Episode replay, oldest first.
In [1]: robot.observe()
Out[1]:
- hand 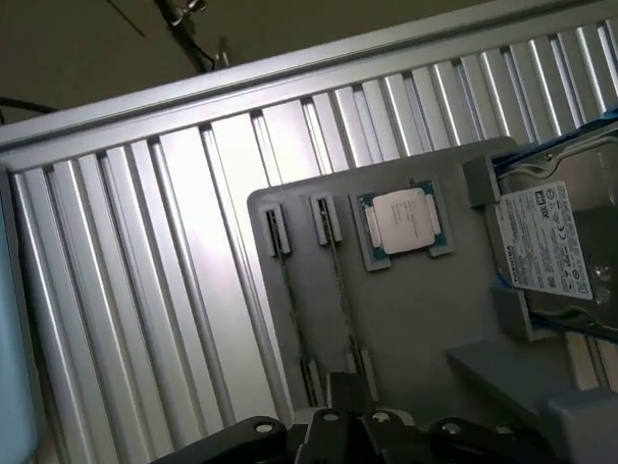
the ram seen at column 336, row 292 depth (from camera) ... 29 cm
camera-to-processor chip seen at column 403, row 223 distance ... 28 cm
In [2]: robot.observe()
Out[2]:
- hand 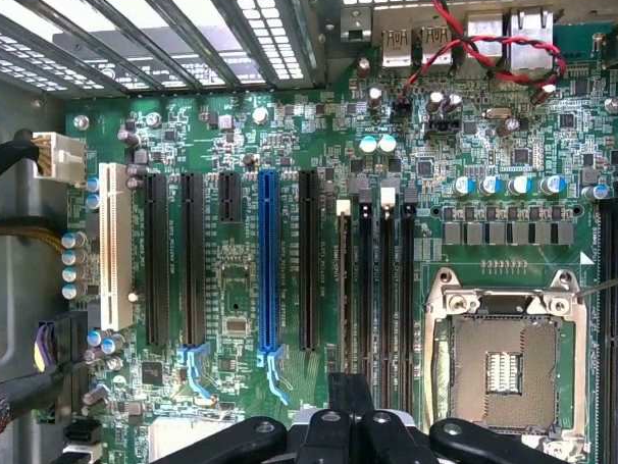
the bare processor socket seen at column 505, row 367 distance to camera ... 19 cm
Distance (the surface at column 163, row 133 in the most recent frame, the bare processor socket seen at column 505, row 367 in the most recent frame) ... 21 cm
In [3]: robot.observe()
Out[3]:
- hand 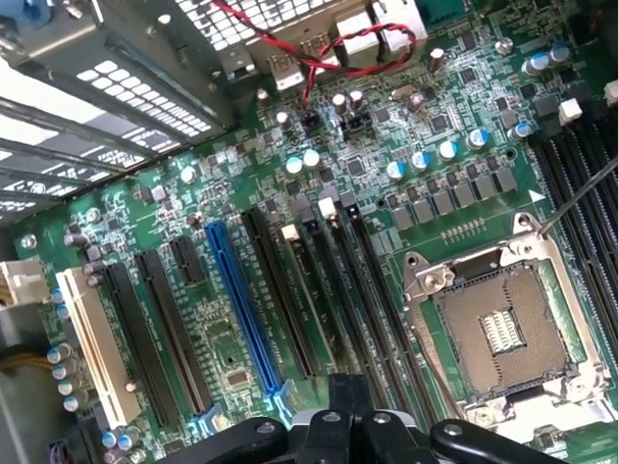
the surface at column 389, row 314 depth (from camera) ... 20 cm
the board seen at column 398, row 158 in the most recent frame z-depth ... 20 cm
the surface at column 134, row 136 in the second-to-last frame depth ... 21 cm
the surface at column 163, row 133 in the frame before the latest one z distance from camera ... 22 cm
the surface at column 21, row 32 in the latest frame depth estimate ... 10 cm
